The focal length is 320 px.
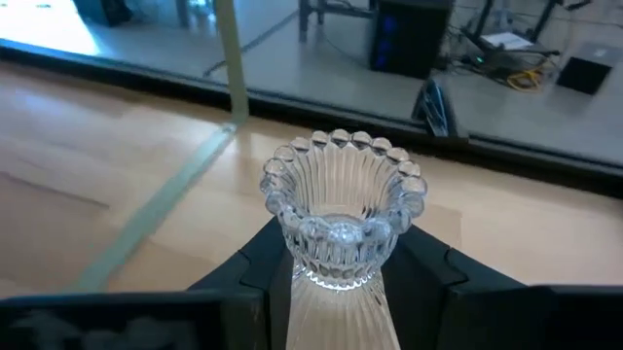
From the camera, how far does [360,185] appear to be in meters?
0.10

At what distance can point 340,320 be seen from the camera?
0.15 metres

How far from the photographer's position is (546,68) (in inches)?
97.04

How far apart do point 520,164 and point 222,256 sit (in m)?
0.22

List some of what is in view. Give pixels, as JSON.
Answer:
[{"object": "clear glass holder", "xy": [341, 208]}]

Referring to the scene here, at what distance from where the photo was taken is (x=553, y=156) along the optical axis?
229mm

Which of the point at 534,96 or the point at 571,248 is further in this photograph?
the point at 534,96

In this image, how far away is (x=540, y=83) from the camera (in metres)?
2.37

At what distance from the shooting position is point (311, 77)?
90.20 inches

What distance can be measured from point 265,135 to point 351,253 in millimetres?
193

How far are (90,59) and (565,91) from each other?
9.513ft

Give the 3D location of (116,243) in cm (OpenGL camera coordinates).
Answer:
(-10.6, -3.9, -17.2)

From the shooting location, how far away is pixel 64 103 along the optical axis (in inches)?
11.03

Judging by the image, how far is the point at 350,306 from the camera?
0.488 ft

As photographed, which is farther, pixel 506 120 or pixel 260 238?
pixel 506 120

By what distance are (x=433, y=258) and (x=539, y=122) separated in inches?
93.25

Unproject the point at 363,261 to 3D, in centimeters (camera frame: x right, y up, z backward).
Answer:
(1.4, -2.3, -8.1)

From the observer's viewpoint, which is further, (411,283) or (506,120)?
(506,120)
